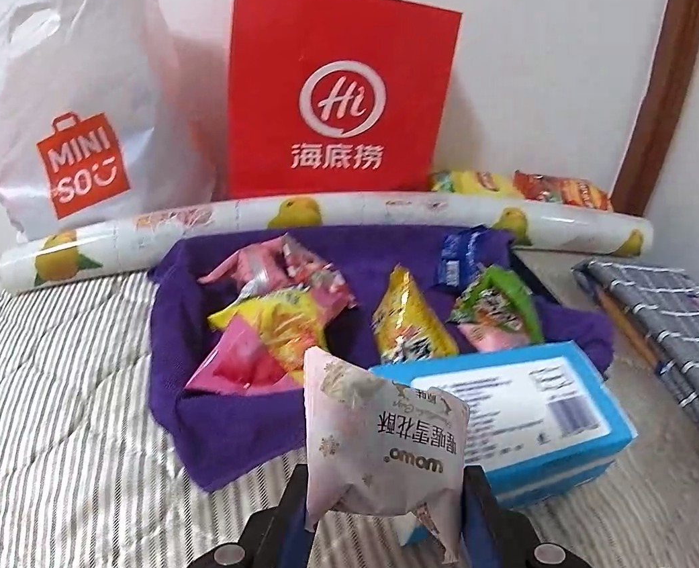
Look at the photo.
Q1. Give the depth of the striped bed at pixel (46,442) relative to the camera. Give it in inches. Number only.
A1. 8.7

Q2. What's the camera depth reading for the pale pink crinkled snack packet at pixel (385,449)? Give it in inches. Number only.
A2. 3.9

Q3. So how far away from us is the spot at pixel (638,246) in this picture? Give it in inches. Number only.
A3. 20.7

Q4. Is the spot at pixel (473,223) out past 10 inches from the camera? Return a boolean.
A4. True

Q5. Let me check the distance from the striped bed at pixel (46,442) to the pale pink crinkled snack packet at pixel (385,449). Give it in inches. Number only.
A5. 10.5

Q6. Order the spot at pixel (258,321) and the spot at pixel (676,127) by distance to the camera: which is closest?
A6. spot at pixel (258,321)

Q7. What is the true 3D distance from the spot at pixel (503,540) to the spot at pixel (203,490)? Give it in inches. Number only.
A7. 7.6

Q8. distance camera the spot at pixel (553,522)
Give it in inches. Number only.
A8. 8.0

